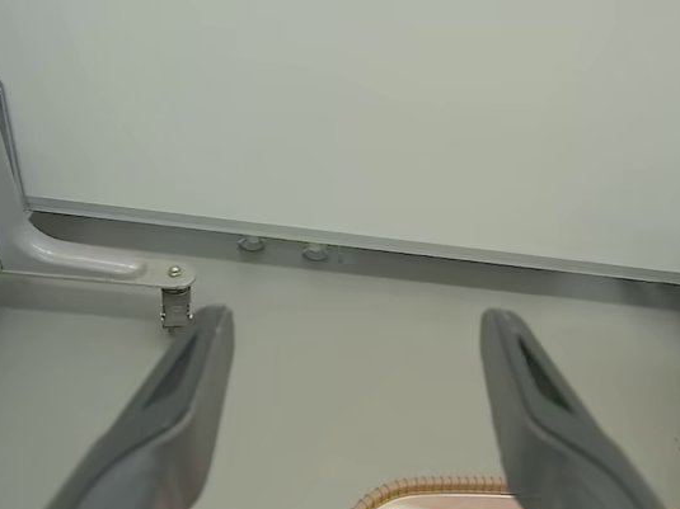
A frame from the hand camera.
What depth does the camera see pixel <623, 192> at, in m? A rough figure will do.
Approx. 0.83 m.

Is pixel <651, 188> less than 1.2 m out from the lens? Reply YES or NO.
YES.

